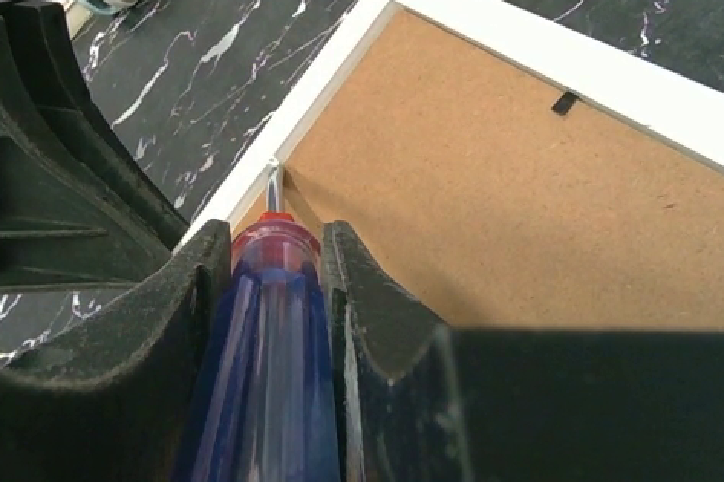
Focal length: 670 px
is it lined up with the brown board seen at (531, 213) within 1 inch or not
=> No.
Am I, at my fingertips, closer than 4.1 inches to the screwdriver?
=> Yes.
